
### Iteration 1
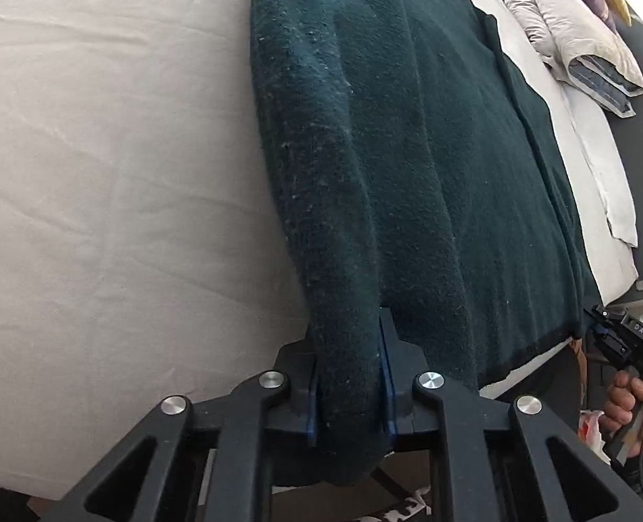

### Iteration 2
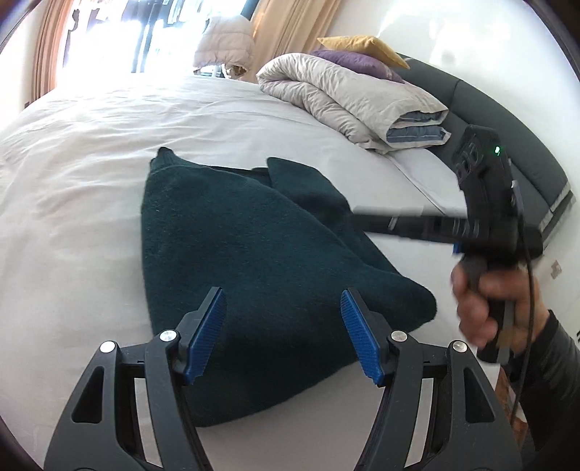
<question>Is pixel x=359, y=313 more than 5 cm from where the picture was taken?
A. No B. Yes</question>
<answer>B</answer>
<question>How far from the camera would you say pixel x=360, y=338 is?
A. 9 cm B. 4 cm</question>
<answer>A</answer>
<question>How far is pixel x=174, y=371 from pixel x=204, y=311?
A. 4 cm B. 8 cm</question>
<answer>A</answer>
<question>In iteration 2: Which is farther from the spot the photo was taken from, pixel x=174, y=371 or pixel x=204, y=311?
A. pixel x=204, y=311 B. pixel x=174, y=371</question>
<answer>A</answer>
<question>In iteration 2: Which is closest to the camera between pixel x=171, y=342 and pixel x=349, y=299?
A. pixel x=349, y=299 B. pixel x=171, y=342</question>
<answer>B</answer>
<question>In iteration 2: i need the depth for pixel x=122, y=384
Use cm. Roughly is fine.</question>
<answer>5 cm</answer>
